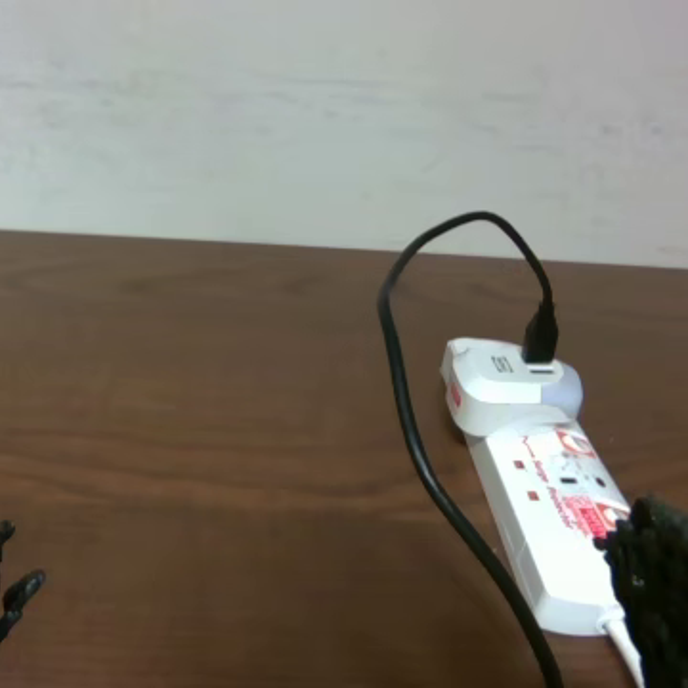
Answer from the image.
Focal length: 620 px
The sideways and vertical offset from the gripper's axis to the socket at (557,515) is 12.8 centimetres right and 13.1 centimetres down.
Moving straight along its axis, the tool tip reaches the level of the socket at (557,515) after 16.8 centimetres.
